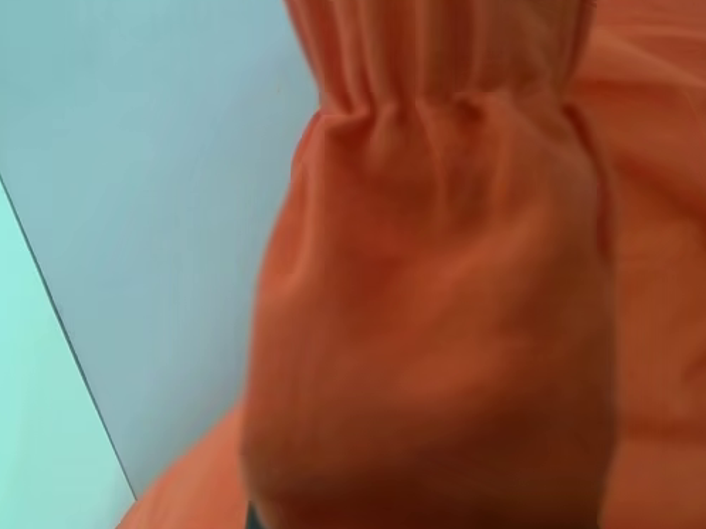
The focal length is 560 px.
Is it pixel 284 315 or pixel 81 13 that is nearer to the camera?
pixel 284 315

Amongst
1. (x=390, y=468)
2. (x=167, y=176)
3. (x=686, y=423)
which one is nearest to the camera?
(x=390, y=468)

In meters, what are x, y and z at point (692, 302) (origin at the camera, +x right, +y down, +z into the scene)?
(0.103, 0.012, 0.174)

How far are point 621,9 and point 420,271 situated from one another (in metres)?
0.138

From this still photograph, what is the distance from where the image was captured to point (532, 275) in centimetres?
9.5

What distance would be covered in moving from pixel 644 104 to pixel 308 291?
13.7 centimetres

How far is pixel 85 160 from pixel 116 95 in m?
0.035

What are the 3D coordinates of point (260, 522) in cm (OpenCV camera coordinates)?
(-1.5, 4.2, 9.1)

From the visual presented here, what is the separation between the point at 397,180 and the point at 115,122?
20.6 centimetres

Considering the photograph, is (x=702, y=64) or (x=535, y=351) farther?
(x=702, y=64)

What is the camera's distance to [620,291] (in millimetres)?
169

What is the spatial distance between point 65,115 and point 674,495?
0.970ft

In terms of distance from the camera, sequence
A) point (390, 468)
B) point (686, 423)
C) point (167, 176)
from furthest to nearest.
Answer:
point (167, 176) → point (686, 423) → point (390, 468)

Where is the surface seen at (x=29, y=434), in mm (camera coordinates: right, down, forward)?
(-153, 81, 256)

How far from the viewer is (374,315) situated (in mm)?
96

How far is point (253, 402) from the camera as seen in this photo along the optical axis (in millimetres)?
100

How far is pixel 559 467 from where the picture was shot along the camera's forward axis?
0.092 metres

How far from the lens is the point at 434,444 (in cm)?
8.9

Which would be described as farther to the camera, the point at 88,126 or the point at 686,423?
the point at 88,126

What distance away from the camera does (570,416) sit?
0.093m

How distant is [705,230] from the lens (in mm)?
175

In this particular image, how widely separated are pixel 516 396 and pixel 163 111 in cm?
21.9

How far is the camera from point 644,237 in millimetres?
174
